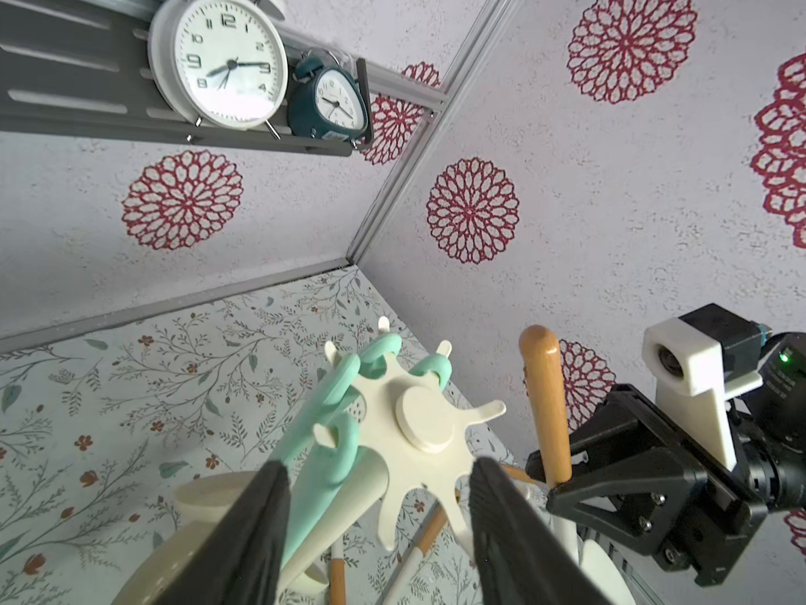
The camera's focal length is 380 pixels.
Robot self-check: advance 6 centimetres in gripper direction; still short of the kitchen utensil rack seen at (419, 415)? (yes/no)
No
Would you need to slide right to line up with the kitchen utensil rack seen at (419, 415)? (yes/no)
Yes
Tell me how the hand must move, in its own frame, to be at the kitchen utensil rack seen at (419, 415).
Right by 1.2 centimetres; down by 3.0 centimetres; forward by 4.6 centimetres
